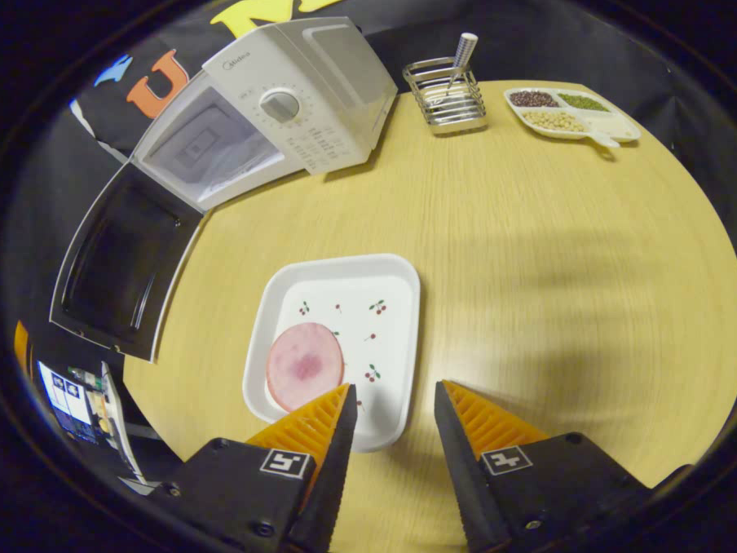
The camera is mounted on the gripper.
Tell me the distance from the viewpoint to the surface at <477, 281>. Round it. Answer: around 17 centimetres
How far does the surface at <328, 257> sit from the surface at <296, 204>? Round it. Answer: around 13 centimetres
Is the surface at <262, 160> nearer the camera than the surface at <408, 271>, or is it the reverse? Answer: the surface at <408, 271>
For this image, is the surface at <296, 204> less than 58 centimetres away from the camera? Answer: yes
